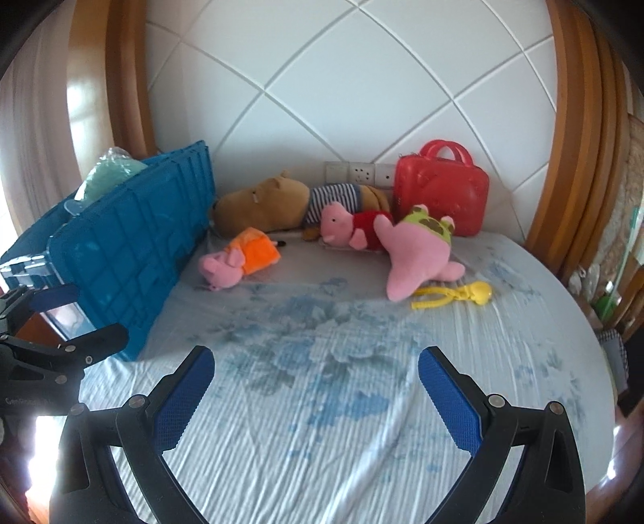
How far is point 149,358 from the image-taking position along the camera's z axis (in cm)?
39.3

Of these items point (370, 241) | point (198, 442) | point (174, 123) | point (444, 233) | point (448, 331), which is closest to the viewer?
point (198, 442)

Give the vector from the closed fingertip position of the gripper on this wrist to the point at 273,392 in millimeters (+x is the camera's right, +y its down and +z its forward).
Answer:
(-72, 152, 230)

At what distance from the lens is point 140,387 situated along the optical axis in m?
0.342

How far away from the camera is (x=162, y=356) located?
1.311 feet

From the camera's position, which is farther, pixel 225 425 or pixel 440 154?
pixel 440 154

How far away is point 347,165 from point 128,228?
2.123ft

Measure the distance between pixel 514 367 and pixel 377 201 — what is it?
21.55 inches

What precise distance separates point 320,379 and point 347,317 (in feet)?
0.464

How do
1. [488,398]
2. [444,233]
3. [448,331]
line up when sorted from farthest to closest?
[444,233]
[448,331]
[488,398]

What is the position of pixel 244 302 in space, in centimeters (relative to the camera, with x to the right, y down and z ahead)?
(-15.8, 6.0, 51.3)

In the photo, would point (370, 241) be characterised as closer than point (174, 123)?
Yes

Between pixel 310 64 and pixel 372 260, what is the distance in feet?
2.019

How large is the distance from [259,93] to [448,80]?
23.55 inches

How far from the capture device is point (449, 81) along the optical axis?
511 mm

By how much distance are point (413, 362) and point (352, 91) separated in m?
0.731

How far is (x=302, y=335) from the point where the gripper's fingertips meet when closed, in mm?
329

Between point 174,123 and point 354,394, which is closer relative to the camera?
point 354,394

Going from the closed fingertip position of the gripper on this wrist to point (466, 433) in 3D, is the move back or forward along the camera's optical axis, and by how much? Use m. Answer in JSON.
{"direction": "back", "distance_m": 0.068}

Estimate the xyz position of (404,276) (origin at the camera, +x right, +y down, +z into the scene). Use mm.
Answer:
(177, 4, 486)

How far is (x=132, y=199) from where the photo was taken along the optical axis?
32.6 centimetres

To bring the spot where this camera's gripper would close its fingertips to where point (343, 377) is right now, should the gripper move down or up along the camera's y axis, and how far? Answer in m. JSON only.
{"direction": "down", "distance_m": 0.131}

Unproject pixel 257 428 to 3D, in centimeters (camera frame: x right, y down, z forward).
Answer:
(-8.9, 22.9, 31.0)

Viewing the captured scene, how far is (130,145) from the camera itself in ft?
2.016

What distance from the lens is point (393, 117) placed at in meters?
0.628

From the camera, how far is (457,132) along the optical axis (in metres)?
0.616

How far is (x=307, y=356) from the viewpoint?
41.2 centimetres
